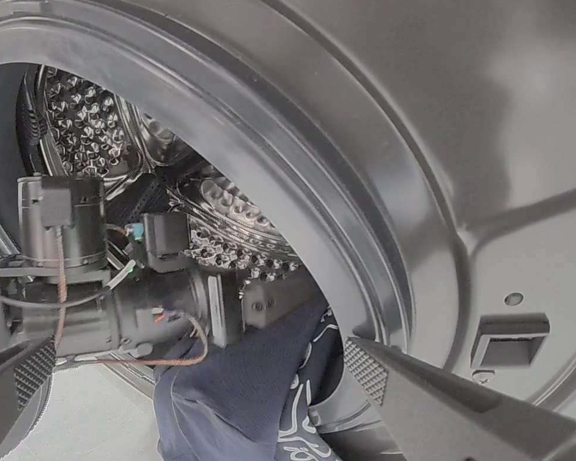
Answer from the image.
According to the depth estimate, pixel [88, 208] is 14.7cm from the camera.
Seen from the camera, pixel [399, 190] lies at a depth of 6.7cm.
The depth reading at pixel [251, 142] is 6.4cm.
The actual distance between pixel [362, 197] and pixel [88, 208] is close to 14.8cm.
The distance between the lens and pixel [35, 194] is 12.3cm.
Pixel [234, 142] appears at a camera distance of 6.5cm.
